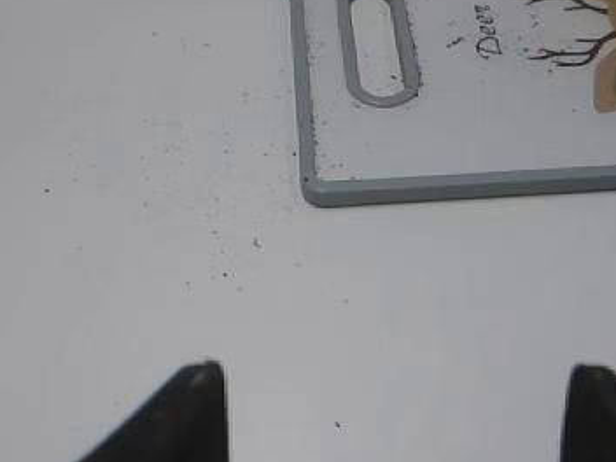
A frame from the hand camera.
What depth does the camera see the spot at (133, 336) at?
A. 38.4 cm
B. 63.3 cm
A
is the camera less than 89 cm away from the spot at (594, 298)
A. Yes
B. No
A
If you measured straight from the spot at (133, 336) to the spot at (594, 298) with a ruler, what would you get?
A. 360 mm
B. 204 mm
B
